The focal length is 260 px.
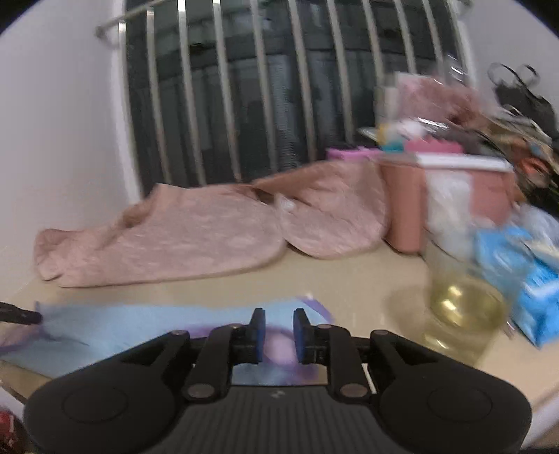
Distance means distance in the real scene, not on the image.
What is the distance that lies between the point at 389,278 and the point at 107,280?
46.1 cm

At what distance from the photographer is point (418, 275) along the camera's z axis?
0.315 metres

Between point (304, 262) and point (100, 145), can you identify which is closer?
point (304, 262)

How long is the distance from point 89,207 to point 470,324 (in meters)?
1.055

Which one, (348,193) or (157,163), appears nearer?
(348,193)

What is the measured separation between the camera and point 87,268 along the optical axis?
1.462ft

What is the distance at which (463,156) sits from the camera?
293 mm

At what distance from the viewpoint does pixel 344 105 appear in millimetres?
751

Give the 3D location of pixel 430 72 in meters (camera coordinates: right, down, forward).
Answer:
(0.553, -0.663, 0.662)

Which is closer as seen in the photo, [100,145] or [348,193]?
[348,193]

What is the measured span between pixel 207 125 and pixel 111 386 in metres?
0.956

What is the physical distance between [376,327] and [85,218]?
37.37 inches

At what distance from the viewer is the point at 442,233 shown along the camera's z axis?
0.975ft

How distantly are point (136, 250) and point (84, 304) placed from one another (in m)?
0.196

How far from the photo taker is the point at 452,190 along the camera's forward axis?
28.1cm

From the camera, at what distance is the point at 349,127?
78.7 centimetres

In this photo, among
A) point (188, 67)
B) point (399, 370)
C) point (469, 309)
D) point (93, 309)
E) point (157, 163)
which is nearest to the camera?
point (399, 370)

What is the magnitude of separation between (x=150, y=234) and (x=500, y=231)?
0.726 m

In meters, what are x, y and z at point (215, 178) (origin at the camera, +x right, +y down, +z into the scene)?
(-0.235, -0.273, 0.912)

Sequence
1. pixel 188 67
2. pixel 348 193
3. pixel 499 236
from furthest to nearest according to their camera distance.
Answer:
1. pixel 188 67
2. pixel 348 193
3. pixel 499 236

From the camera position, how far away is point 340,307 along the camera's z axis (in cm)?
28.3

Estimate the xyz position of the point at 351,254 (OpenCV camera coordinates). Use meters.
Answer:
(0.112, 0.002, 0.396)

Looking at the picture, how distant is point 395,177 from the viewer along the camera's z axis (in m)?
0.341
